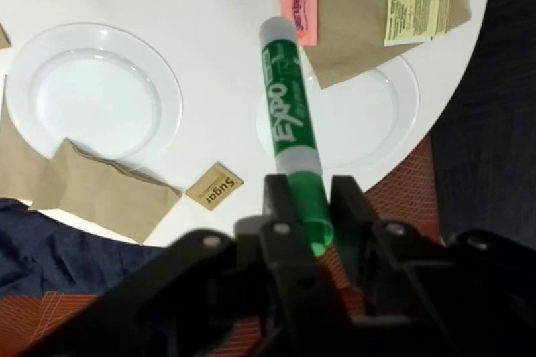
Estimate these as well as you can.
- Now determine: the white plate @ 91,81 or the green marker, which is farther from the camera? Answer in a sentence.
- Of the pair the white plate @ 91,81 and the green marker, the one farther out is the white plate.
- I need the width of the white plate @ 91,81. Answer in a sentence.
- For the white plate @ 91,81, the width is 18.4 cm.
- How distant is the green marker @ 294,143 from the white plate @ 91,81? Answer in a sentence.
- Taking depth into account, the white plate @ 91,81 and the green marker @ 294,143 are 37.5 cm apart.
